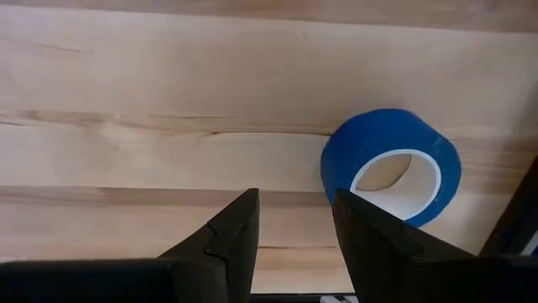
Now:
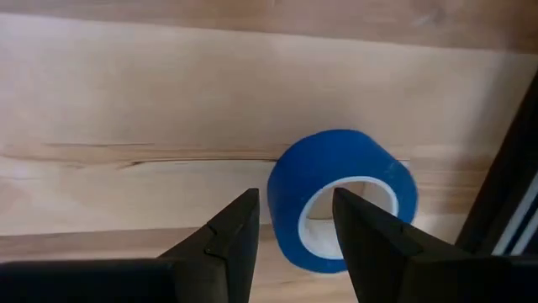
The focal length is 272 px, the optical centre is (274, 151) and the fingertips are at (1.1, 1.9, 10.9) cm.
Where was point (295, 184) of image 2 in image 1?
[349, 155]
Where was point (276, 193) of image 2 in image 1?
[329, 163]
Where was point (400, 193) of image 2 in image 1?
[444, 166]
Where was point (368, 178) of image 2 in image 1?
[415, 150]
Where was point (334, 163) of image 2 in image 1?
[382, 138]
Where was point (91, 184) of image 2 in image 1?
[178, 149]
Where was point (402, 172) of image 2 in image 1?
[447, 147]
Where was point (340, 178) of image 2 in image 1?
[389, 150]
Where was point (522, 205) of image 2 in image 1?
out of view
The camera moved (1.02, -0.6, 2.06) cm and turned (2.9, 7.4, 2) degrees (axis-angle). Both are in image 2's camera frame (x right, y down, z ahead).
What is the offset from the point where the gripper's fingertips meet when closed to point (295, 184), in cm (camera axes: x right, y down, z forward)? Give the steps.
In image 1: (349, 155)
Lens distortion: small
Without the rotation = (349, 155) rotated by (-2.9, -7.4, -2) degrees = (313, 167)
Disparity in x = 313 - 295 = 18 px
Pixels from centre = 313 - 274 = 39 px
Depth = (focal length * move right - pixels from centre * move ahead) / disparity = (272 * 1.02 - 39 * 2.06) / 18 = (277.44 - 80.34) / 18 = 197.1 / 18 = 10.9 cm
Right of the camera = (x - centre x) * depth / focal length = (295 - 274) * 10.9 / 272 = 0.8 cm
Down from the camera = (y - centre y) * depth / focal length = (184 - 151) * 10.9 / 272 = 1.3 cm
Offset = (right, down, depth) - fingertips = (0.8, 1.3, 10.9) - (1.1, 1.9, 10.9) = (-0.3, -0.6, 0.0) cm
Between the fingers? yes
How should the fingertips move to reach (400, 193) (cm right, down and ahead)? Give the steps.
In image 1: (444, 166)
Lens distortion: small
Without the rotation = (444, 166) rotated by (-2.9, -7.4, -2) degrees = (400, 173)
Disparity in y = 173 - 193 = -20 px
Pixels from centre = 173 - 151 = 22 px
Depth = (focal length * move down - pixels from centre * move ahead) / disparity = (272 * (-0.6) - 22 * 2.06) / (-20) = (-163.2 - 45.32) / (-20) = -208.52 / (-20) = 10.4 cm
Right of the camera = (x - centre x) * depth / focal length = (400 - 274) * 10.4 / 272 = 4.8 cm
Down from the camera = (y - centre y) * depth / focal length = (193 - 151) * 10.4 / 272 = 1.6 cm
Offset = (right, down, depth) - fingertips = (4.8, 1.6, 10.4) - (1.1, 1.9, 10.9) = (3.7, -0.3, -0.5) cm
Between the fingers? maybe
